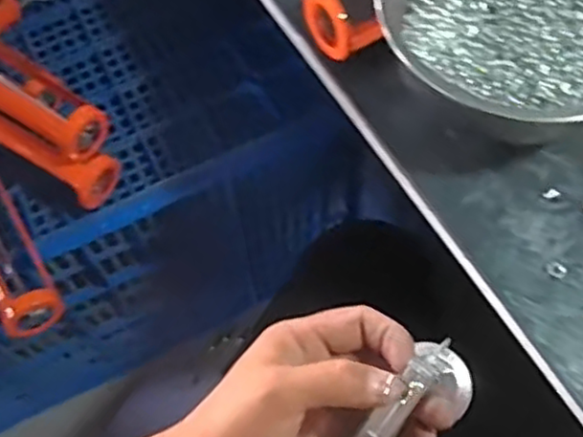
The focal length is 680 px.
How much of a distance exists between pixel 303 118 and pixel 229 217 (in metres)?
0.156

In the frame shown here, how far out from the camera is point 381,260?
0.742 metres

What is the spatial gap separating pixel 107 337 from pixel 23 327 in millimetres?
283

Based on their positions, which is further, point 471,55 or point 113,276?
point 113,276

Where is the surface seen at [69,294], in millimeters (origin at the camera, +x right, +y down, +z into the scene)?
(-248, 84, 752)

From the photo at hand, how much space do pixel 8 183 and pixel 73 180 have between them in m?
0.114

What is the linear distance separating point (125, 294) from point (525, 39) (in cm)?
55.0

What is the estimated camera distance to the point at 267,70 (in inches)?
29.39

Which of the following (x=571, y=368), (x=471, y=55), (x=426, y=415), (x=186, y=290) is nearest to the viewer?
(x=426, y=415)

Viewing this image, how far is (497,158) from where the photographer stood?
1.535 feet

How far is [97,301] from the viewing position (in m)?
0.816

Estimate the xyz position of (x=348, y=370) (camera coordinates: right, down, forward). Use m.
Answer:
(0.025, 0.067, 0.302)

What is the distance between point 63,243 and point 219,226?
0.192 metres

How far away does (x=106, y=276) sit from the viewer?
765 millimetres

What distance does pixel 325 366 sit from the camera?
0.985ft

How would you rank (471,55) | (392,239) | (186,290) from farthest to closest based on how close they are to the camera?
(186,290) → (392,239) → (471,55)

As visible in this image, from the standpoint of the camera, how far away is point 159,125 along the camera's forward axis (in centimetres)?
73.1

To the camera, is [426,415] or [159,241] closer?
[426,415]

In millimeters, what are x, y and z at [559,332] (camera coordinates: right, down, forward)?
(161, 69, 417)

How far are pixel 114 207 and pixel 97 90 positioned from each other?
15.9cm

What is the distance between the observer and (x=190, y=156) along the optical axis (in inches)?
27.79

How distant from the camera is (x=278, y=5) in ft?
1.825
